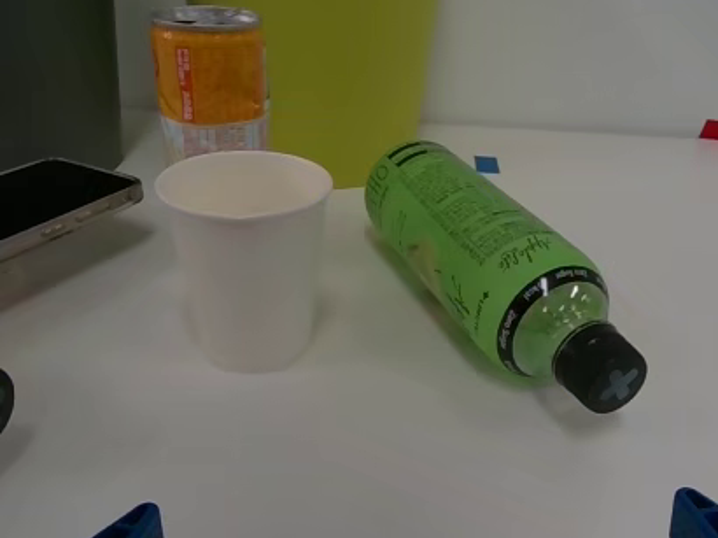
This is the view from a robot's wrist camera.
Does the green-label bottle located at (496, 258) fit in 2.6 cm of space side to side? No.
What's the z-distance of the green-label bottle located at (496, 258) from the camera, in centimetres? Depth: 30 cm.
